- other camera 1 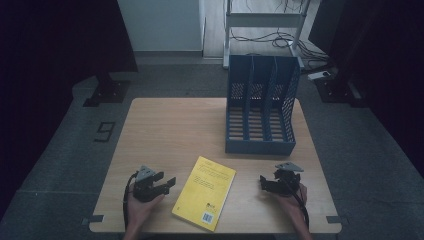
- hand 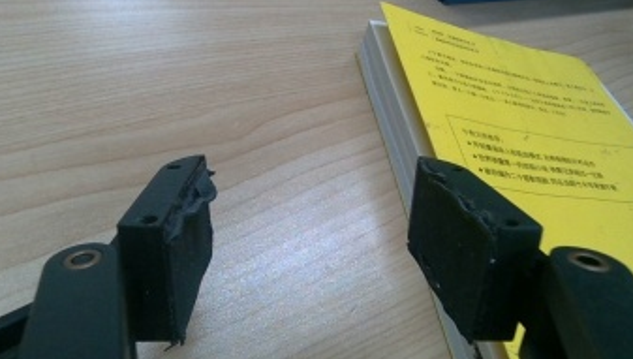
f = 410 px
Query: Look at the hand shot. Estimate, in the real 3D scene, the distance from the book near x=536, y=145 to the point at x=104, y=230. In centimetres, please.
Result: About 17.2 cm.
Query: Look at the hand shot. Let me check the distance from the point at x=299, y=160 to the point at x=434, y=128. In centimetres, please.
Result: About 5.3 cm.
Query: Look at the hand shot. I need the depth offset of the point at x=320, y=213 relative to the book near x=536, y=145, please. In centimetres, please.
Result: About -2.7 cm.
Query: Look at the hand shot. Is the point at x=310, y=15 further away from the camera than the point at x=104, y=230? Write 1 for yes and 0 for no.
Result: 1
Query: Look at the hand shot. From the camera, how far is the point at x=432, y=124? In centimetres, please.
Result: About 15.8 cm.
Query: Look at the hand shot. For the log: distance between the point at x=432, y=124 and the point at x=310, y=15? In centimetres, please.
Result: About 11.2 cm.
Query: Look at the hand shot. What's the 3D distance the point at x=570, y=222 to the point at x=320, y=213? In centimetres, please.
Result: About 9.2 cm.
